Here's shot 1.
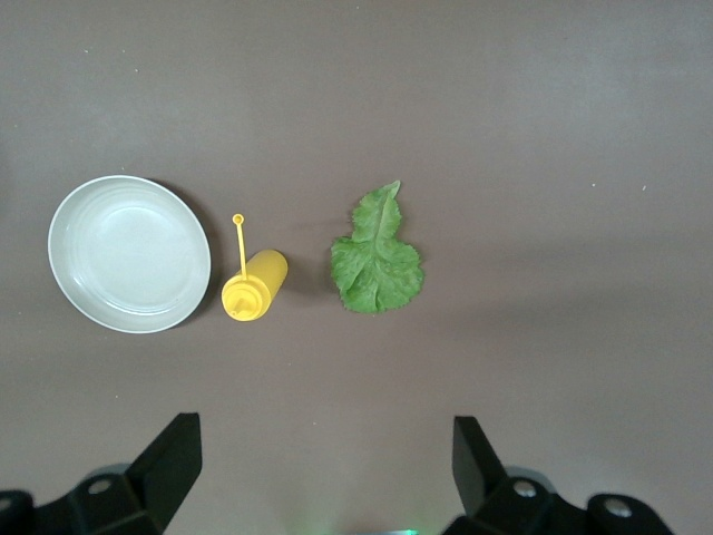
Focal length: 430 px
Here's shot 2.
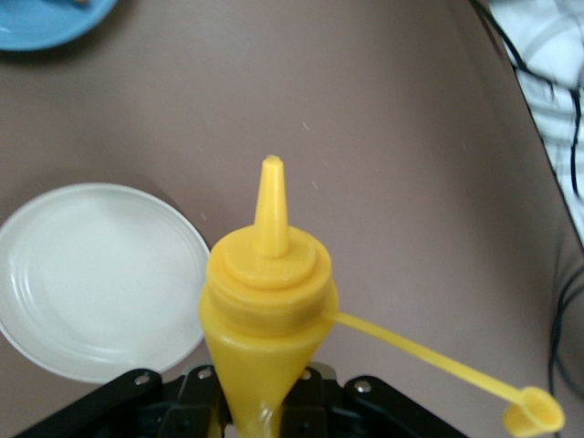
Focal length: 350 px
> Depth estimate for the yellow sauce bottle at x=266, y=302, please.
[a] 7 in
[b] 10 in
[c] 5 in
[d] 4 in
[d]
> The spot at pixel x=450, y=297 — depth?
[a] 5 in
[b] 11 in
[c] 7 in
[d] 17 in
[d]
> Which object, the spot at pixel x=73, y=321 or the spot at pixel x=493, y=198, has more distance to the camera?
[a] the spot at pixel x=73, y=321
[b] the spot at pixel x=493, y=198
[b]
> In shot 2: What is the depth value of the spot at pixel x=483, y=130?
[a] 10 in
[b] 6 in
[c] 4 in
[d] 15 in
[d]
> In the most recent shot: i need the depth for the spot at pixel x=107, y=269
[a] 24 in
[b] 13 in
[b]
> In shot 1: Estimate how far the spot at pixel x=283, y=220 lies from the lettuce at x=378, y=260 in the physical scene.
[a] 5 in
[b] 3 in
[a]
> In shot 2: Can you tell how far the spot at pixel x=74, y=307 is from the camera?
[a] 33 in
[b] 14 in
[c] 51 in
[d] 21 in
[b]
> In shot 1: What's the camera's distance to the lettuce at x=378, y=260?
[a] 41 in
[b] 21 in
[b]
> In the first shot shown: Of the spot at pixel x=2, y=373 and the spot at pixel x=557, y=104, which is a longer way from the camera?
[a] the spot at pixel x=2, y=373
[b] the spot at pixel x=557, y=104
[a]
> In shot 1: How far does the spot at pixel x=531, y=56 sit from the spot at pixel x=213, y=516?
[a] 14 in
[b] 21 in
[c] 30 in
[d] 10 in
[c]
